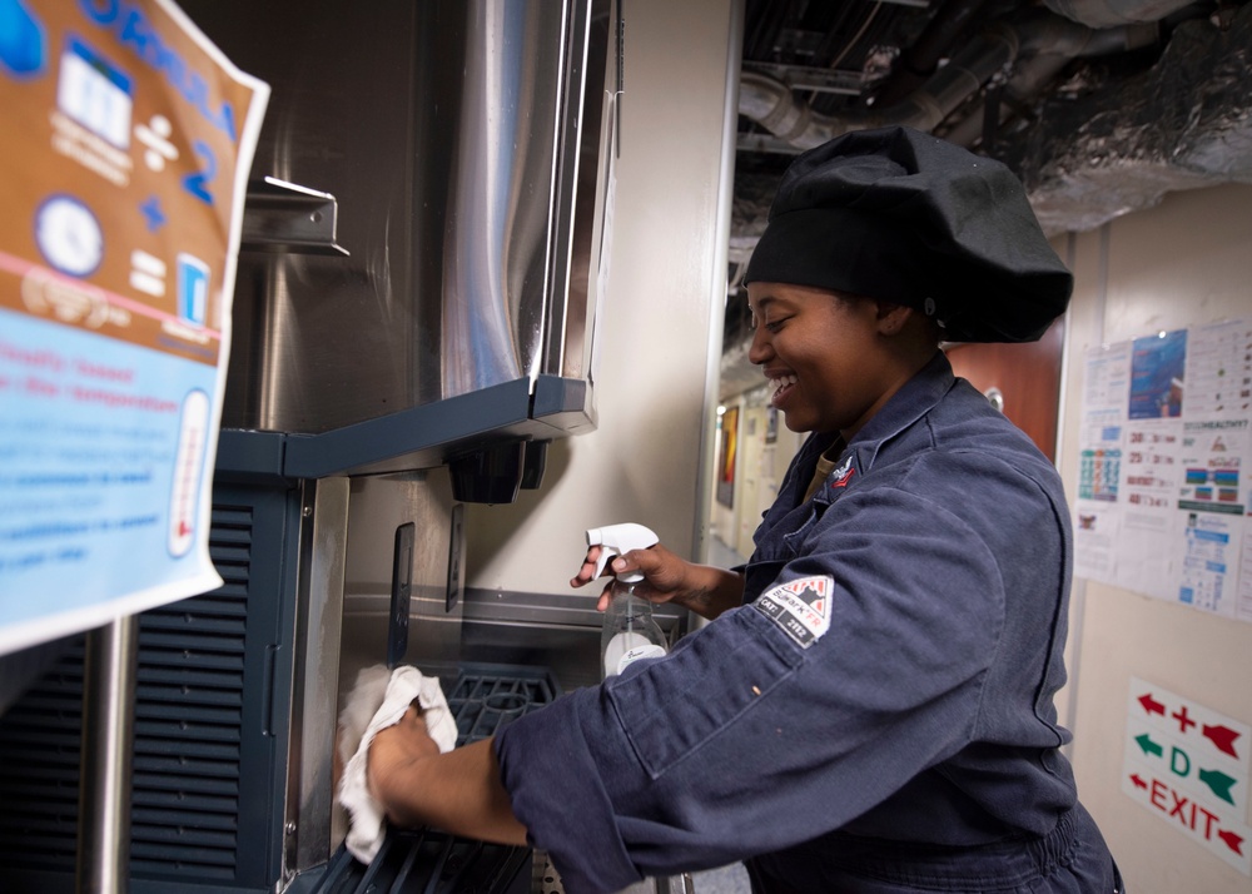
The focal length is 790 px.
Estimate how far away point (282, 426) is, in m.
0.670
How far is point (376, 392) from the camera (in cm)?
67.1
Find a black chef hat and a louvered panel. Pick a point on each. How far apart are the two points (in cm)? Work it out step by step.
Black chef hat: at (917, 236), depth ≈ 84.5 cm
Louvered panel: at (194, 720), depth ≈ 67.9 cm
Offset across the image ≈ 82.5 cm
Depth offset = 84.5 - 67.9 = 16.6 cm
Total distance = √(offset across the image² + depth offset²) = √(82.5² + 16.6²) = 84.2 cm
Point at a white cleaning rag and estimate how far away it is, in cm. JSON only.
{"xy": [361, 730], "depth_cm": 77.5}
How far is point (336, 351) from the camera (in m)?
0.671
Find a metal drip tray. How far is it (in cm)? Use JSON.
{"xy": [440, 849], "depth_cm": 77.6}
